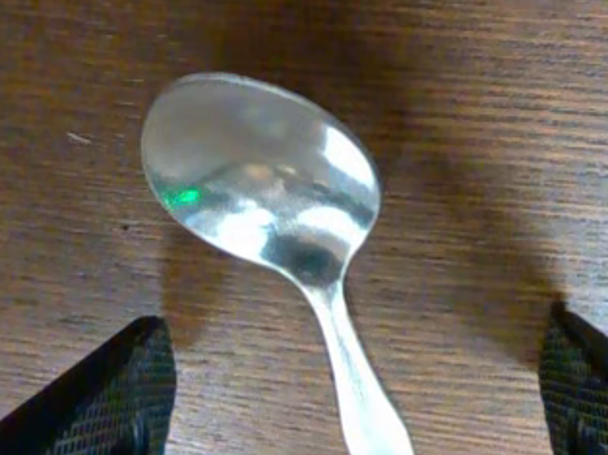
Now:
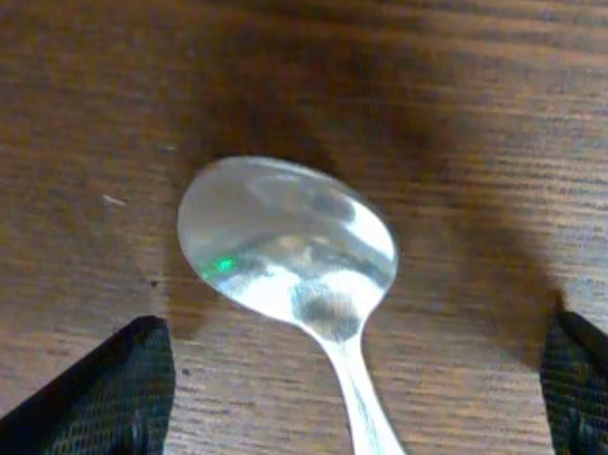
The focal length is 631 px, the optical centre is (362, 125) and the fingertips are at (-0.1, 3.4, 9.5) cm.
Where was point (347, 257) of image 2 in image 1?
[321, 189]
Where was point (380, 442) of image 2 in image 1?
[365, 391]
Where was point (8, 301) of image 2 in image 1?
out of view
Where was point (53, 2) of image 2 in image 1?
out of view
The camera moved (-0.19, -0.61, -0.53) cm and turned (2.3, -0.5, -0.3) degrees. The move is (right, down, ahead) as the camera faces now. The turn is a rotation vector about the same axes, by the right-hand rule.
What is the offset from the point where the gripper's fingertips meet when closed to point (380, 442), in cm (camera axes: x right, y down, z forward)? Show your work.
In image 1: (365, 391)
Lens distortion: small
With the camera's turn undone = (365, 391) rotated by (-2.3, 0.5, 0.3) degrees = (369, 421)
Shift in y = 421 − 442 = -21 px
Pixels from centre = 421 − 125 = 296 px
Depth = (focal length × move down − pixels from centre × move ahead) / shift = (631 × (-0.61) − 296 × (-0.53)) / (-21) = (-384.91 − (-156.88)) / (-21) = -228.03 / (-21) = 10.9 cm
Right of the camera = (x − centre x) × depth / focal length = (380 − 362) × 10.9 / 631 = 0.3 cm
Down from the camera = (y − centre y) × depth / focal length = (442 − 125) × 10.9 / 631 = 5.5 cm
From the fingertips = (right, down, depth) − fingertips = (0.3, 5.5, 10.9) − (-0.1, 3.4, 9.5) = (0.4, 2.1, 1.4) cm
Between the fingers? no
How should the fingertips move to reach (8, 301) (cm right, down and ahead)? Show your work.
In image 1: out of view, so can't triangulate
Estimated depth ≈ 10.0 cm
Right of the camera = (x − centre x) × depth / focal length = (8 − 362) × 10.0 / 631 = -5.6 cm
Down from the camera = (y − centre y) × depth / focal length = (301 − 125) × 10.0 / 631 = 2.8 cm
From the fingertips = (right, down, depth) − fingertips = (-5.6, 2.8, 10.0) − (-0.1, 3.4, 9.5) = (-5.5, -0.6, 0.5) cm
Between the fingers? no
